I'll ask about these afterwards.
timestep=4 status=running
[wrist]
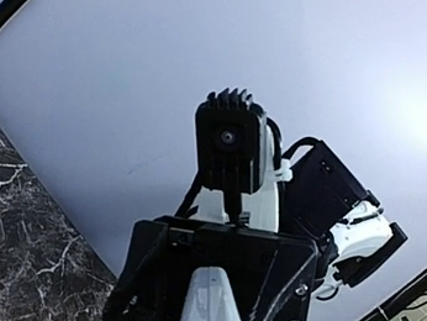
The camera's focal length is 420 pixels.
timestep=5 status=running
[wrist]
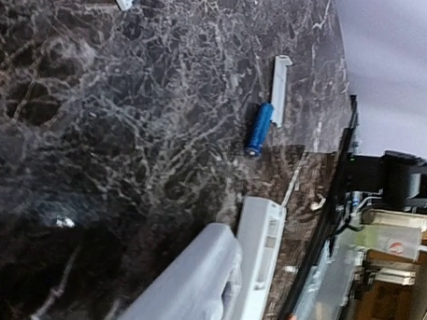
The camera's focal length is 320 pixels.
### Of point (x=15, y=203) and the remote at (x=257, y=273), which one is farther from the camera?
remote at (x=257, y=273)

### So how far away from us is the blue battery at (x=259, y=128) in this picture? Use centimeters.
21.7

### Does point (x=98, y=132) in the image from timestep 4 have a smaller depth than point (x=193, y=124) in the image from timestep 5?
No.

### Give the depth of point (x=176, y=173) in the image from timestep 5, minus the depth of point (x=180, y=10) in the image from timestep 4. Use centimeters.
-64.6

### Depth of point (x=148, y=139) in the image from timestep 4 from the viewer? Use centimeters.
82.5

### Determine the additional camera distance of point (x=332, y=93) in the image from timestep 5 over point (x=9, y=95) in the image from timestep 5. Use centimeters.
35.9

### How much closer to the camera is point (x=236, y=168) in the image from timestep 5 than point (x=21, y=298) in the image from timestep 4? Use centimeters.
29.7

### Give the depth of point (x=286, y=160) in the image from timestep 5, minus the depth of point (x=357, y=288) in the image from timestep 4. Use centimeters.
-52.7

